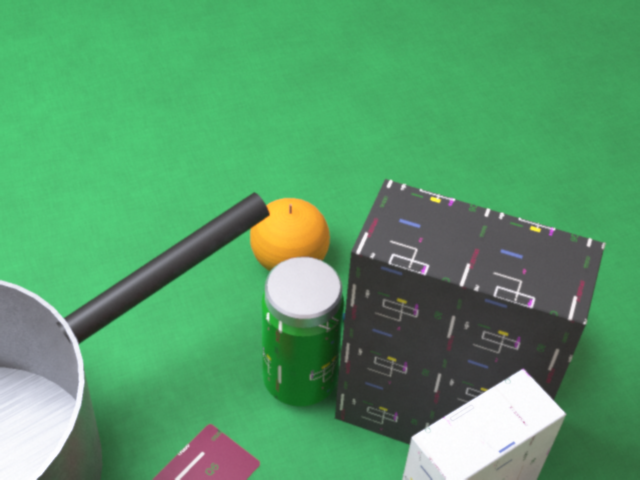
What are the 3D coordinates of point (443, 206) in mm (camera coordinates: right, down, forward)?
(81, -22, 629)

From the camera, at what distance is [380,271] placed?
1.987 feet

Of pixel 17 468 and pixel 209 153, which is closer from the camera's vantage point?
pixel 17 468

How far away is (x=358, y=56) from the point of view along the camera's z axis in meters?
1.056

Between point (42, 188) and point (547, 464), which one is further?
point (42, 188)

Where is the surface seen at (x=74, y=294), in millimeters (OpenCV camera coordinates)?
(-212, 47, 829)

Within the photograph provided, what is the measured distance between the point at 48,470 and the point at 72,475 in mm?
42

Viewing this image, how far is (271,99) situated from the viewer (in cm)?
100.4

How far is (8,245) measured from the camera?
33.92 inches

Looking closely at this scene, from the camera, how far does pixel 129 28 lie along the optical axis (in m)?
1.073

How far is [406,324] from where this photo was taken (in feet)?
2.086

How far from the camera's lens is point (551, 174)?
947 millimetres

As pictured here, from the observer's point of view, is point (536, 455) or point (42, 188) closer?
point (536, 455)

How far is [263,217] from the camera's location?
0.716 metres

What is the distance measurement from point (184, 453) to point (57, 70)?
48.2 centimetres

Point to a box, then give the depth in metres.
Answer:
(455, 308), 0.605 metres

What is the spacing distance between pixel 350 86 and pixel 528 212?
0.242 meters

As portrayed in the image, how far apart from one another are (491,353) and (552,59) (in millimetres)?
539
